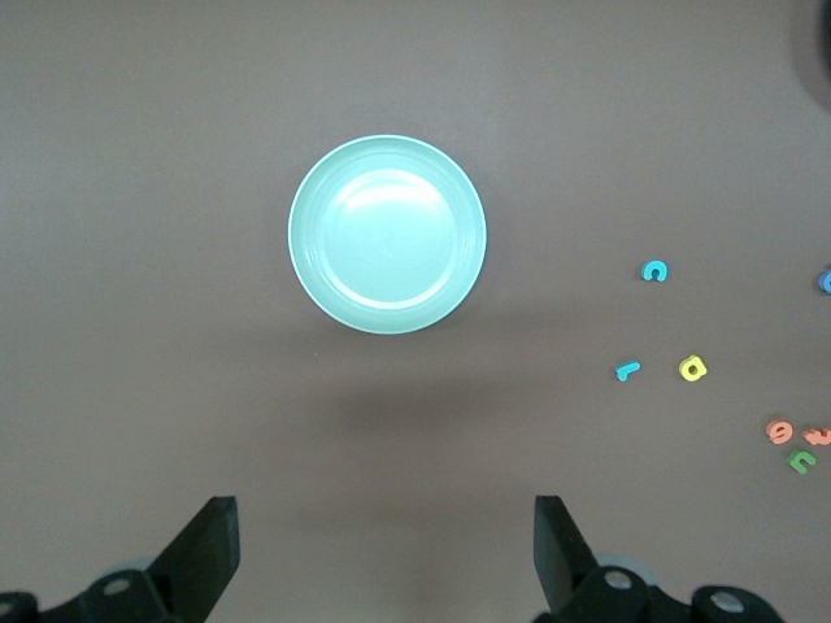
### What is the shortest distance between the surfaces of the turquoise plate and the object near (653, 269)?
173 mm

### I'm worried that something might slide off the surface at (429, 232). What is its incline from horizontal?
2 deg

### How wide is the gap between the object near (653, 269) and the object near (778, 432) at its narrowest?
214 mm

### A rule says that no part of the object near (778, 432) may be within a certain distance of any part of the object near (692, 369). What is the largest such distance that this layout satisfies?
102 mm

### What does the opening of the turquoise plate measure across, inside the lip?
185 mm

